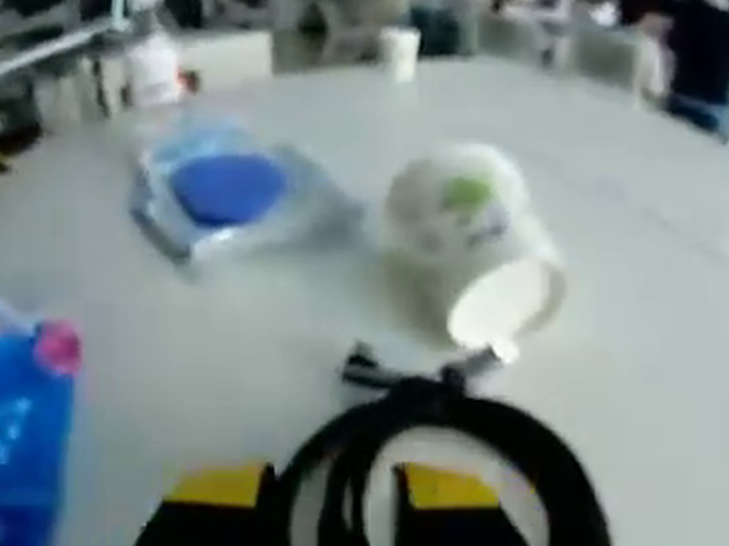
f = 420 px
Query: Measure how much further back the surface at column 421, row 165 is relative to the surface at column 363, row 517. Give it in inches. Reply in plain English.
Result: 3.7 inches more distance.
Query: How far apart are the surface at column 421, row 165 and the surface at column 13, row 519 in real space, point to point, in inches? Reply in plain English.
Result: About 8.9 inches.
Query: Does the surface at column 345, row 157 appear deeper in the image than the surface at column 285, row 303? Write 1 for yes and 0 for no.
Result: 1
